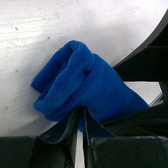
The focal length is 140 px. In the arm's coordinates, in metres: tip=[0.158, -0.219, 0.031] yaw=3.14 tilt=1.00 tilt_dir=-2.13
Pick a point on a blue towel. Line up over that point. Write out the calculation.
Blue towel: at (79, 80)
Where the gripper would land: (80, 107)
Offset right in the image: about -0.017 m
Offset up in the image: about 0.029 m
Image right, in the arm's axes = (cos(yaw), sin(yaw)) = (cos(3.14), sin(3.14)) = (-1.000, 0.002)
Image up, in the arm's axes = (-sin(yaw), cos(yaw)) = (-0.002, -1.000)
Move = offset right * image right + offset up * image up = -0.017 * (-1.000, 0.002) + 0.029 * (-0.002, -1.000) = (0.017, -0.029) m
Goal = tip + move = (0.158, -0.219) + (0.017, -0.029) = (0.175, -0.248) m
Distance to move = sqrt(0.017^2 + (-0.029)^2) = 0.034 m
Already lined up (within 0.02 m)? 0.034 >= 0.02, so no
